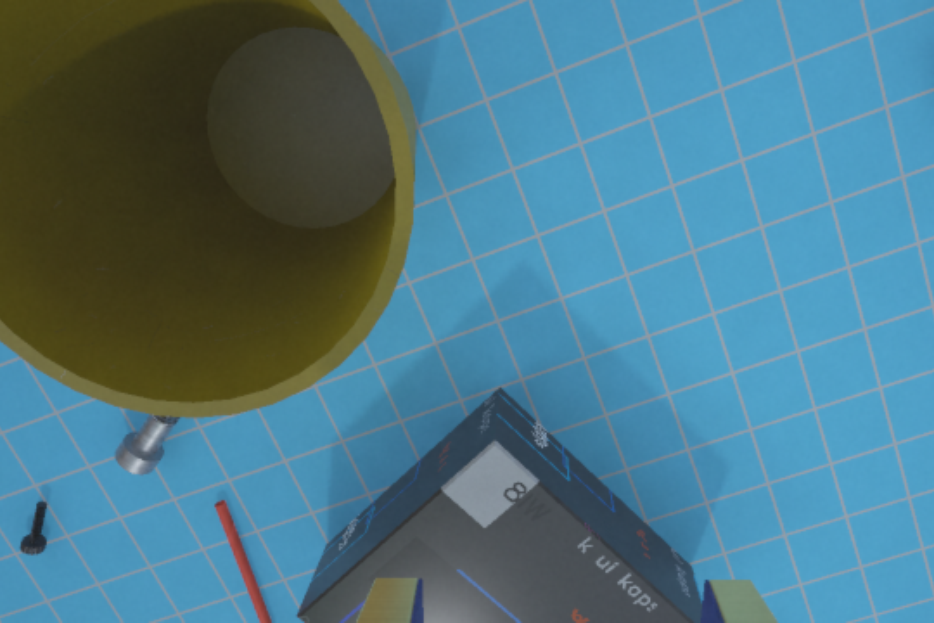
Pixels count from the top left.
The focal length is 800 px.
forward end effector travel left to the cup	8.2 centimetres
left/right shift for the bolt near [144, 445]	11.8 centimetres to the left
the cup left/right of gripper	left
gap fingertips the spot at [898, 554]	16.4 centimetres
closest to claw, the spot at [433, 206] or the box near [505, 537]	the box
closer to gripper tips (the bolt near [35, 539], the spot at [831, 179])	the spot at [831, 179]
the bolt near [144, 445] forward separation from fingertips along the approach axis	9.8 centimetres
